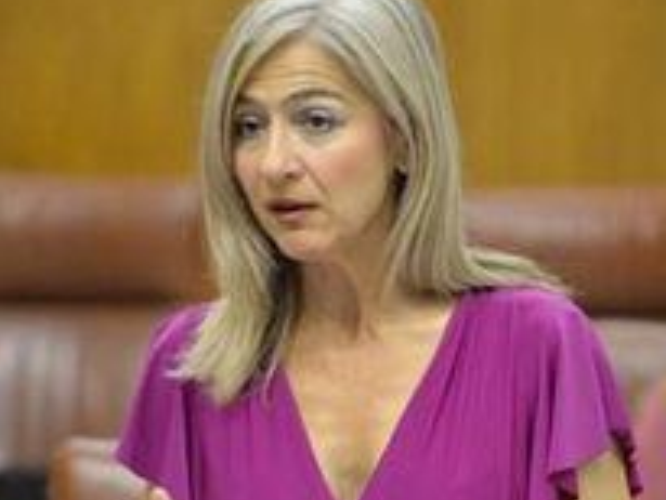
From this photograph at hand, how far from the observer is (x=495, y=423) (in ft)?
16.3

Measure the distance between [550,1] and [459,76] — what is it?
0.22 m

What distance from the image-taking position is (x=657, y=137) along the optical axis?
41.7ft

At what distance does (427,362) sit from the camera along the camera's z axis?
5011 millimetres

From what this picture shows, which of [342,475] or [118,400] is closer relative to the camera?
[342,475]

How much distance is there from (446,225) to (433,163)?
2.1 inches

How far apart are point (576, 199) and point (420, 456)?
19.2 ft

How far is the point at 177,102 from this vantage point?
12839 millimetres

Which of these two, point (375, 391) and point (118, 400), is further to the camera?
point (118, 400)

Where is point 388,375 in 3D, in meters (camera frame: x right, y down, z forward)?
(0.04, 0.09, 5.02)

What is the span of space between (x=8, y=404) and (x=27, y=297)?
0.19 m

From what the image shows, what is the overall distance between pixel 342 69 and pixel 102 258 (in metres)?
6.40

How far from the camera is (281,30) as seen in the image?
196 inches

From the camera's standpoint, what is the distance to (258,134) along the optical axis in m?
5.02

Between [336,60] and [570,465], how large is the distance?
1.14ft

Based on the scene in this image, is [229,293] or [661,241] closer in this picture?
[229,293]

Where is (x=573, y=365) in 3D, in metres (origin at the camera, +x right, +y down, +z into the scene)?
(0.17, 0.08, 4.97)

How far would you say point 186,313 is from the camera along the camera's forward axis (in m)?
5.24

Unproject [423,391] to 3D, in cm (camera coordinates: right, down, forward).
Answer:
(7, 10, 496)

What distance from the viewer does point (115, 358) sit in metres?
11.3

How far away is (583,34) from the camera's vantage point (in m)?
12.7
